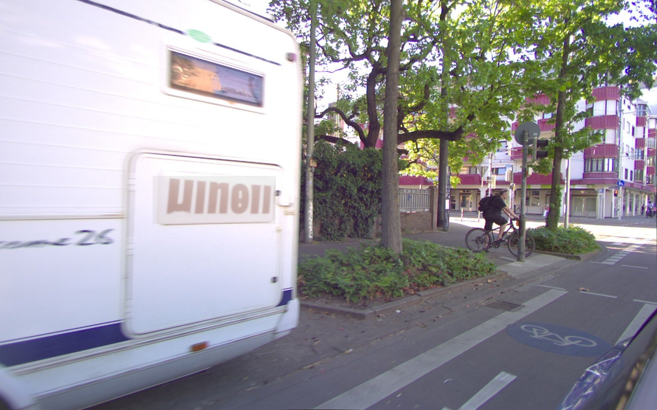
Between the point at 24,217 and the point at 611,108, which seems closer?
the point at 24,217

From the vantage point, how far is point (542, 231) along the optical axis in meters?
10.9

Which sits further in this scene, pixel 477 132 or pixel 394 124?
pixel 477 132

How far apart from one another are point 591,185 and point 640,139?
17924mm

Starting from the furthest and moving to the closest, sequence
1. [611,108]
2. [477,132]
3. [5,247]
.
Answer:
1. [611,108]
2. [477,132]
3. [5,247]

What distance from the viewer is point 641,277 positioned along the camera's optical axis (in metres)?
6.97

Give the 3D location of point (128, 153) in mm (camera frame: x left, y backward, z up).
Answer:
(1161, -2012, 269)

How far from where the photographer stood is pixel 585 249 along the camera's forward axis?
33.0ft

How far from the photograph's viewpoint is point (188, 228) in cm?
223

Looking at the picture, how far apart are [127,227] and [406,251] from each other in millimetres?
5035

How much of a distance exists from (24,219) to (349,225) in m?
9.65

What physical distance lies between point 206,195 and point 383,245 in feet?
14.1

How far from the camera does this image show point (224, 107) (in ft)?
7.87

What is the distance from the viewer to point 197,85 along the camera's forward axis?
2268mm

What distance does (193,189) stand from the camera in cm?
228

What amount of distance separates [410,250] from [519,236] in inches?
172

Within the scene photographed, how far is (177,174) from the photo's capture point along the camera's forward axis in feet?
7.13

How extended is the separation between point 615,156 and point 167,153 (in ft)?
143

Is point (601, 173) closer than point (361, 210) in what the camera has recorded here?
No

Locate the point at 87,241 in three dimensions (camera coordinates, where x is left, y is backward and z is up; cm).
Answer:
(130, -187, -21)

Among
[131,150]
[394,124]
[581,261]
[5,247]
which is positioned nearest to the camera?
[5,247]

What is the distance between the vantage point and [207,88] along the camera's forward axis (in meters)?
2.32

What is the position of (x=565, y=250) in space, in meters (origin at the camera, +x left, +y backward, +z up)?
(-7.07, -9.93, -1.38)
